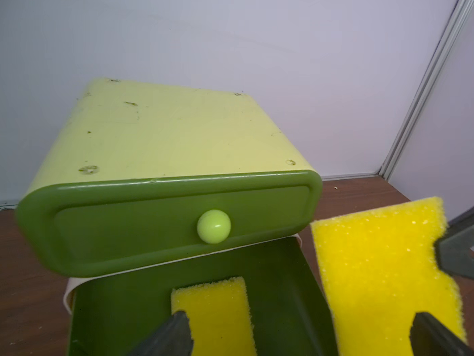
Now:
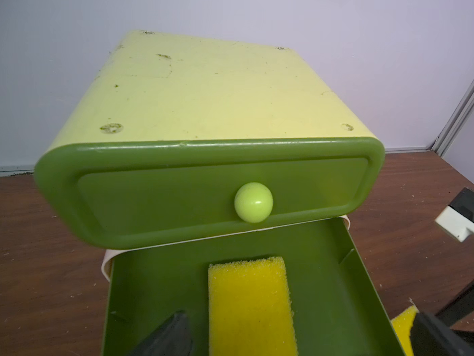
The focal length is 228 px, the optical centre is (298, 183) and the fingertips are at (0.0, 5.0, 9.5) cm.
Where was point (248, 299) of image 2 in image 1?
[210, 318]
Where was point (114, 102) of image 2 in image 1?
[89, 146]
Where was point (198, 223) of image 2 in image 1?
[164, 247]
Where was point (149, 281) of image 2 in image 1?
[109, 309]
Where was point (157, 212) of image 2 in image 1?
[126, 240]
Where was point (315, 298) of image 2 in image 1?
[272, 312]
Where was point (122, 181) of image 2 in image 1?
[96, 214]
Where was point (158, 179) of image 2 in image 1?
[129, 210]
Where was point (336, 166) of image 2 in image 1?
[282, 194]
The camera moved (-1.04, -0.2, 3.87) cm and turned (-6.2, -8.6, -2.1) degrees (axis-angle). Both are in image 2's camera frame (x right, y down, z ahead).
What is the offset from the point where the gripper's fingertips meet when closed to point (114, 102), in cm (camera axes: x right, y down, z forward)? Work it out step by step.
Same point in image 1: (89, 146)
Lens distortion: small
Corrected for the turn = (89, 146) rotated by (6.2, 8.6, 2.1) degrees = (143, 119)
Disparity in x = 143 - 114 = 29 px
Pixels from centre = 143 - 298 = -155 px
Depth = (focal length * move right - pixels from centre * move ahead) / disparity = (228 * (-1.04) - (-155) * 3.87) / 29 = (-237.12 - (-599.85)) / 29 = 362.73 / 29 = 12.5 cm
Right of the camera ≈ -10.1 cm
Down from the camera ≈ -4.2 cm
Offset = (right, down, depth) - fingertips = (-10.1, -4.2, 12.5) - (0.0, 5.0, 9.5) = (-10.1, -9.2, 3.0) cm
Between the fingers? no
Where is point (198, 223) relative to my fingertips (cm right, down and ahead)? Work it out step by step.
Same point in image 1: (164, 247)
Lens distortion: small
Corrected for the turn = (164, 247) rotated by (6.2, 8.6, 2.1) degrees = (207, 214)
Disparity in x = 207 - 198 = 9 px, too small to triangulate
Depth by eye ≈ 15.2 cm
Right of the camera ≈ -6.7 cm
Down from the camera ≈ 2.5 cm
Offset = (right, down, depth) - fingertips = (-6.7, 2.5, 15.2) - (0.0, 5.0, 9.5) = (-6.7, -2.5, 5.7) cm
Between the fingers? no
